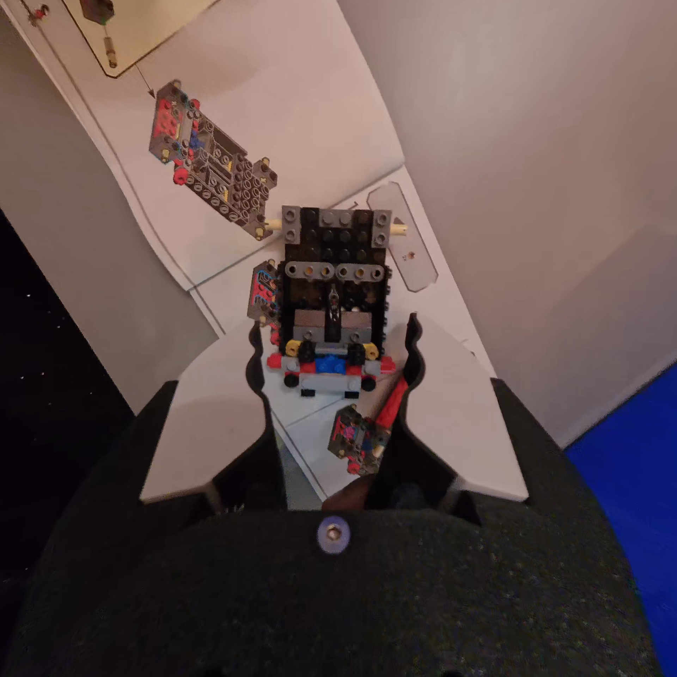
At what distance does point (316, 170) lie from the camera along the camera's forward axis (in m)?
0.14

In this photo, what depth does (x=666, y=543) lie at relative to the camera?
10.7 centimetres

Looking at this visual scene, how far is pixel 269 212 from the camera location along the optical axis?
139mm

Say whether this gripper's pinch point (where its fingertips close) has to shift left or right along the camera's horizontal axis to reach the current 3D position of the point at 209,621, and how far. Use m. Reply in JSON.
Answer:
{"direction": "left", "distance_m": 0.017}

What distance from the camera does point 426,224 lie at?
14.3 centimetres

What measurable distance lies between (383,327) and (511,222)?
83 mm

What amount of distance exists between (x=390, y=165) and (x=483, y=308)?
0.285 ft

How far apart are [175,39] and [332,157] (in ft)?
0.28

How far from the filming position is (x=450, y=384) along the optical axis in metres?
0.09

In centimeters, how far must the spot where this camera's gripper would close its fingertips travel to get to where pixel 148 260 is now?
10.6

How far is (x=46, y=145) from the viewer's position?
0.14 meters

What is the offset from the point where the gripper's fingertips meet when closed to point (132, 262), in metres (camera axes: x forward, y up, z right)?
(0.009, 0.031, -0.110)

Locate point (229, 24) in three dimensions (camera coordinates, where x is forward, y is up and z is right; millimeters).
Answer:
(125, 139, -48)

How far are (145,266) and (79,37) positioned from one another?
102mm

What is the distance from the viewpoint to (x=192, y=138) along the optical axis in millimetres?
135

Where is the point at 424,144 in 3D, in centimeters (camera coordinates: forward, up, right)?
(13.6, 9.3, 4.1)

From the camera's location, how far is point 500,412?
77 millimetres

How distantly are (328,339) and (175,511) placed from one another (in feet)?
0.33

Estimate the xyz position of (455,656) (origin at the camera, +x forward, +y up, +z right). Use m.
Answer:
(0.038, -0.042, 0.016)

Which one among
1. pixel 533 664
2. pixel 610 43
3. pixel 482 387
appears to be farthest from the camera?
pixel 610 43

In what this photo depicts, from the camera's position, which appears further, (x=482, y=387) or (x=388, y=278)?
(x=388, y=278)

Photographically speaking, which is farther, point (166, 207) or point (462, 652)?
point (166, 207)

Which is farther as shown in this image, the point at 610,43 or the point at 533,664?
the point at 610,43

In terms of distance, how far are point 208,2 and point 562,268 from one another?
0.21 m

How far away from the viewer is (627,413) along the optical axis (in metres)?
0.15

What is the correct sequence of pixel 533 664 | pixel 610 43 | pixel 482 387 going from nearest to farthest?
pixel 533 664 < pixel 482 387 < pixel 610 43

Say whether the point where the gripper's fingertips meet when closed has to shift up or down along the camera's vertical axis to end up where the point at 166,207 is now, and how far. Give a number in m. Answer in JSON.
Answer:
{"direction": "up", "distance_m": 0.055}
